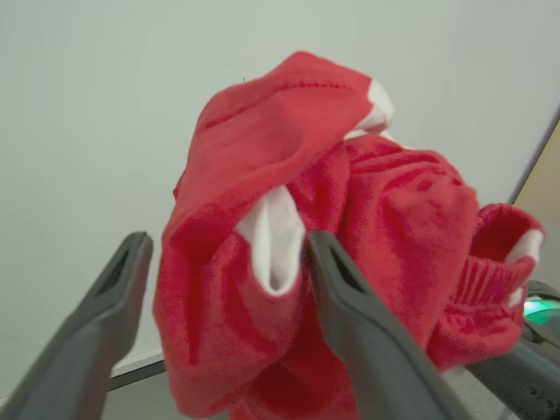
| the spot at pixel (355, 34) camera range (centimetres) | 69.2 |
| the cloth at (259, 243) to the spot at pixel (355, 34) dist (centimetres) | 68.8 |
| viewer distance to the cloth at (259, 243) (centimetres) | 9.5 |
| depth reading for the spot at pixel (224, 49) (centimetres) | 53.5 |
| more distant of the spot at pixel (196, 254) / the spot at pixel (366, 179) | spot at pixel (366, 179) |
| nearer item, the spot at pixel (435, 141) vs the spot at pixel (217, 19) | spot at pixel (217, 19) |
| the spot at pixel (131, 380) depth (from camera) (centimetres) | 69.8 |
